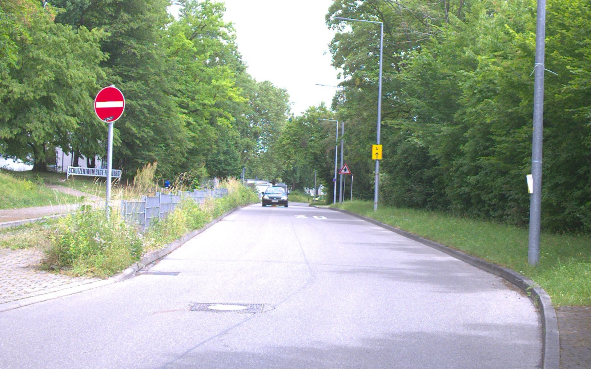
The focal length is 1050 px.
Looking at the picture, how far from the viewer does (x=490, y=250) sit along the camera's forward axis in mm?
19481

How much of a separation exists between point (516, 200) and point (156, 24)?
42.5 m

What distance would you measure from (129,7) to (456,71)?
1572 inches

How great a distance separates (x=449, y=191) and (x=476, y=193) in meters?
9.08

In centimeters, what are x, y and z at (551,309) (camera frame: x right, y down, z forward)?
(291, 144, 1190)

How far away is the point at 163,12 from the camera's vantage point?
74.9 meters

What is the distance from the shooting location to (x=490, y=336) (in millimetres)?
10393

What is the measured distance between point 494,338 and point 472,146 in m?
24.6

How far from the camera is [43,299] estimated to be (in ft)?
39.8

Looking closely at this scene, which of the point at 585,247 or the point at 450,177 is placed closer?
the point at 585,247

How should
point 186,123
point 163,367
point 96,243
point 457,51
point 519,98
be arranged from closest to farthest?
point 163,367, point 96,243, point 519,98, point 457,51, point 186,123

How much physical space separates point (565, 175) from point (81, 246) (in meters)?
12.2

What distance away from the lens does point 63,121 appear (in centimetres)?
5355

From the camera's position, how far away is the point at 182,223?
22.6m

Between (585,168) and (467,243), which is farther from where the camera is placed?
(585,168)

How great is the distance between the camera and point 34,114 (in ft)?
175

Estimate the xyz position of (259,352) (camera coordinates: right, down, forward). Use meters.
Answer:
(-0.29, 1.46, 9.04)

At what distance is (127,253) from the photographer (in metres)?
15.2

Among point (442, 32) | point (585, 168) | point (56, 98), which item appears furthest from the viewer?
point (56, 98)

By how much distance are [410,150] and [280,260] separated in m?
24.9

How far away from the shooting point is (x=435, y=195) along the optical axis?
4345cm

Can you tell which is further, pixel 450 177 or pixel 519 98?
pixel 450 177

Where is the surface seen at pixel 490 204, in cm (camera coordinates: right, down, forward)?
(615, 73, 3300)
